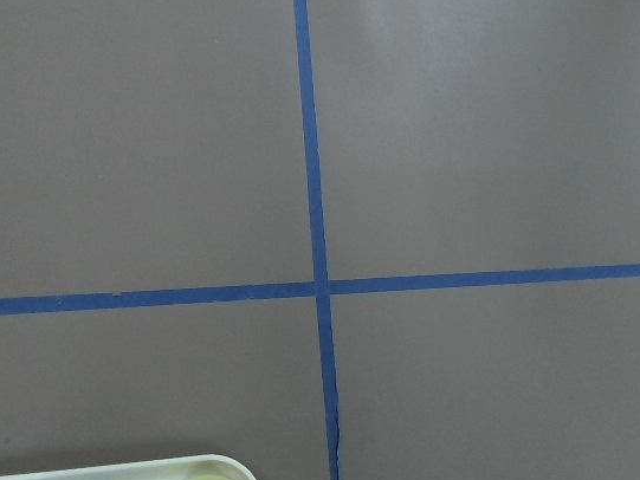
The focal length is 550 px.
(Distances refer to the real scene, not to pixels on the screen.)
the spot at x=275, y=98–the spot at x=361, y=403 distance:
223 mm
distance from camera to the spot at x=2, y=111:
353 mm
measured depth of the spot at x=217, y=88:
391 mm
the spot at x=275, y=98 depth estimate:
399 mm
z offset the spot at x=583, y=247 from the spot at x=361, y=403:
64 mm
